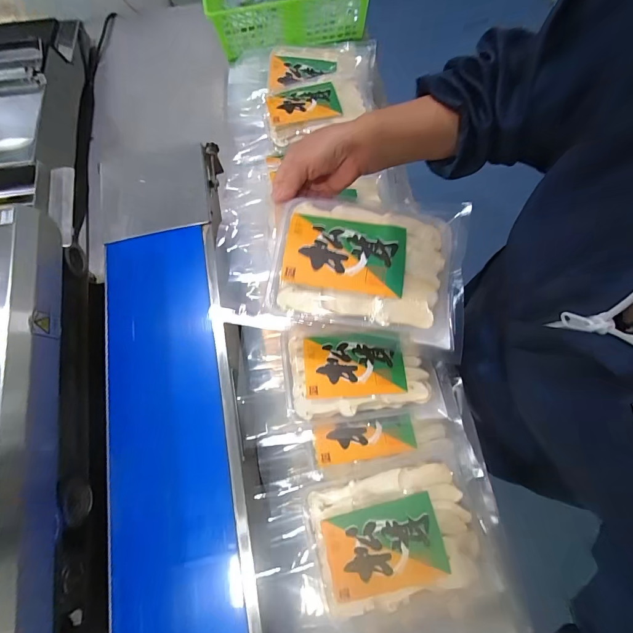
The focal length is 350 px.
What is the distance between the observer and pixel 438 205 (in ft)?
1.710

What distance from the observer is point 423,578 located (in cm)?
34.8

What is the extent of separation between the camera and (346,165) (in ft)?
1.225

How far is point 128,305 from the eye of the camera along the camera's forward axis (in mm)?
523

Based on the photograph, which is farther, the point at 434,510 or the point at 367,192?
the point at 367,192

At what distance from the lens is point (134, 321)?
0.531m

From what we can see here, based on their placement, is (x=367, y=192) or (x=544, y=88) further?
(x=367, y=192)

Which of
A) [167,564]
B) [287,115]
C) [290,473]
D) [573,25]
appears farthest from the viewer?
[287,115]

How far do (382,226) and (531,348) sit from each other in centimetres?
17.9

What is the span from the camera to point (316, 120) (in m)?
0.574

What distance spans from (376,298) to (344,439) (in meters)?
0.182

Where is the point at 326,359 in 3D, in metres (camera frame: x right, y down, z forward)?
(0.012, 0.053, 0.420)

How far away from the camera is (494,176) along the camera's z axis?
0.487 metres

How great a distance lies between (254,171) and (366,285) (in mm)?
370

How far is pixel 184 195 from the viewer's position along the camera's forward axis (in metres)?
0.510

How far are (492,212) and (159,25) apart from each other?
0.923 m

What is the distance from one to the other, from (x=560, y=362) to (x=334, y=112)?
0.520 meters

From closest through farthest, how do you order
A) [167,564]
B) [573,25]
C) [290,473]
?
[573,25]
[290,473]
[167,564]

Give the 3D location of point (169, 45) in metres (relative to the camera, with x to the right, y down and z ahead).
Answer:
(-0.375, -0.692, 0.883)

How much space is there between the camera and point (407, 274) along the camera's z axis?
13.54 inches

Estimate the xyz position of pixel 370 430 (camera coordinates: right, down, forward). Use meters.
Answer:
(0.066, 0.137, 0.417)

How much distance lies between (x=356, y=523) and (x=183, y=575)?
0.268 metres

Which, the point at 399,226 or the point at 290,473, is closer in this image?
the point at 399,226
